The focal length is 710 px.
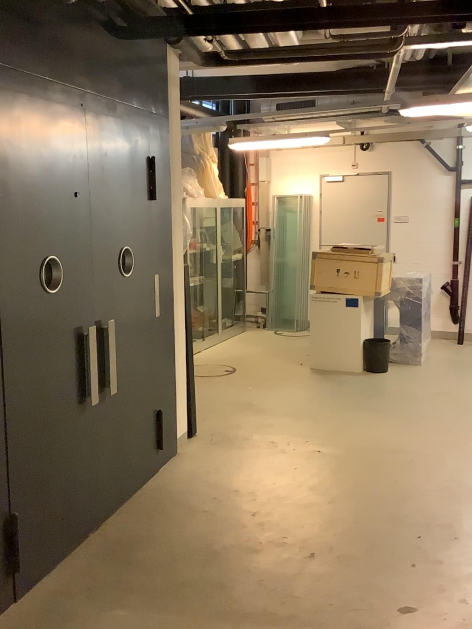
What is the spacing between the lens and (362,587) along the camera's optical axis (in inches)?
138

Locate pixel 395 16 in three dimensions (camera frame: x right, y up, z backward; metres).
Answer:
(0.76, 1.41, -3.35)

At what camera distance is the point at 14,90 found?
2341 millimetres

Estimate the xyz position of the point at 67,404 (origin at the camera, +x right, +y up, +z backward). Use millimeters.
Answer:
(-919, -491, -3900)

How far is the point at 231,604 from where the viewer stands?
11.1ft

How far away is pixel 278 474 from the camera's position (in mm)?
4984

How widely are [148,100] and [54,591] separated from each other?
246 centimetres

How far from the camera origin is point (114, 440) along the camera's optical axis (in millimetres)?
4470

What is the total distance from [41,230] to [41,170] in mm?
297

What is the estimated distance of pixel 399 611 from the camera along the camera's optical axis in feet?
10.8

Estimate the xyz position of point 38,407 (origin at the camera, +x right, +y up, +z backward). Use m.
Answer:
(-1.00, -0.47, -3.61)

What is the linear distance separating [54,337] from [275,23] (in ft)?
6.35

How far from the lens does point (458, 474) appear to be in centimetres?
485

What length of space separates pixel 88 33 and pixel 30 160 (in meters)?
1.25

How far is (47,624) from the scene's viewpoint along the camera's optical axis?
127 inches

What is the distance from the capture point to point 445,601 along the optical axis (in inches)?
133

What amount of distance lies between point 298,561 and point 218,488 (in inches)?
43.2
